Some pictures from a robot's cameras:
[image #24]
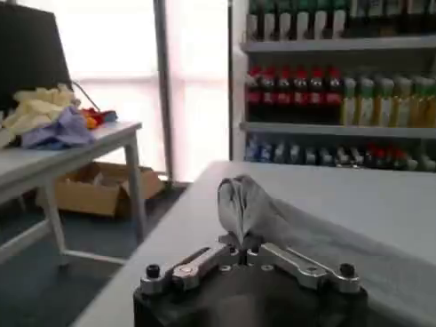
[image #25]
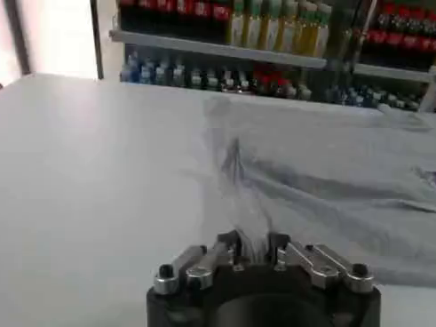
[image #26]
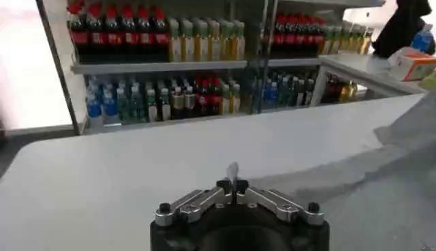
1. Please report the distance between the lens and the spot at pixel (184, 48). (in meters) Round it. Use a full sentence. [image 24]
The camera depth at the spot at pixel (184, 48) is 2.0 metres.
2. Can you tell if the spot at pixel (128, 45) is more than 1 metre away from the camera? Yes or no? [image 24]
yes
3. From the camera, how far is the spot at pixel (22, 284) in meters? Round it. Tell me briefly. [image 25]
The depth of the spot at pixel (22, 284) is 0.2 metres.
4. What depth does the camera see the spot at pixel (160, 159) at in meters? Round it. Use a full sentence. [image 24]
Seen from the camera, the spot at pixel (160, 159) lies at a depth of 2.3 metres.
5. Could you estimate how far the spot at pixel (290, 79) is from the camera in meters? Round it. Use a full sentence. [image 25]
Relative to the camera, the spot at pixel (290, 79) sits at a depth of 1.4 metres.
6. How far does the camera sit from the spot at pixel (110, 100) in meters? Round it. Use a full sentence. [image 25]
The spot at pixel (110, 100) appears at a camera distance of 0.4 metres.
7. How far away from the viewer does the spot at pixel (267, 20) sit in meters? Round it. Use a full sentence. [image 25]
The distance between the lens and the spot at pixel (267, 20) is 1.2 metres.
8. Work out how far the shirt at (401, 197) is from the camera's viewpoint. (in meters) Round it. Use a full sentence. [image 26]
The camera is separated from the shirt at (401, 197) by 0.3 metres.
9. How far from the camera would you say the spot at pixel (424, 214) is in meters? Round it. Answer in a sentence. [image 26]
The distance between the camera and the spot at pixel (424, 214) comes out to 0.3 metres.
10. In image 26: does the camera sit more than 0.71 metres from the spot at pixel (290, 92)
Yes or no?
yes
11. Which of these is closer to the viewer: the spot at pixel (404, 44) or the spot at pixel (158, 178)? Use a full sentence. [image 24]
In the comparison between the spot at pixel (404, 44) and the spot at pixel (158, 178), the closer to the camera is the spot at pixel (404, 44).
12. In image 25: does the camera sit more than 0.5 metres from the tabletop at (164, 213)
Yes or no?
no
